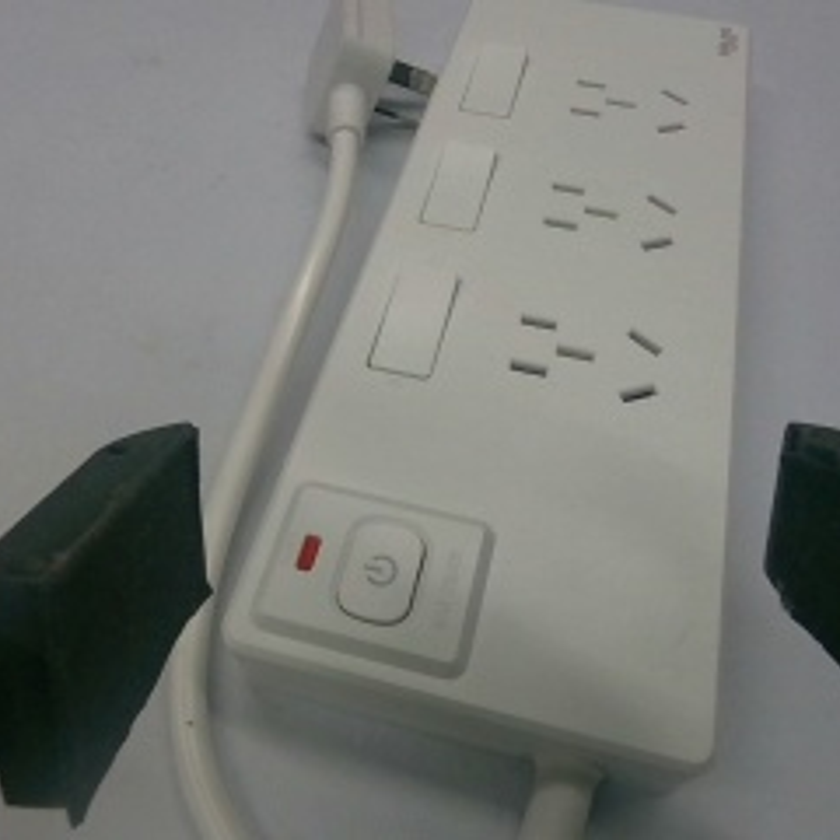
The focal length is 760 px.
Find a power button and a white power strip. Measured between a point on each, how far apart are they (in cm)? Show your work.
Power button: pixel (386, 551), depth ≈ 13.7 cm
White power strip: pixel (474, 593), depth ≈ 13.4 cm
Difference in the image plane ≈ 1.7 cm
Depth difference = 13.7 - 13.4 = 0.3 cm
Straight-line distance = sqrt(difference in the image plane^2 + depth difference^2) = sqrt(1.7^2 + 0.3^2) = 1.7 cm
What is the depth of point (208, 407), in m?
0.185
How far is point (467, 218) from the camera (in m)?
0.184
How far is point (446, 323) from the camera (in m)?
0.167
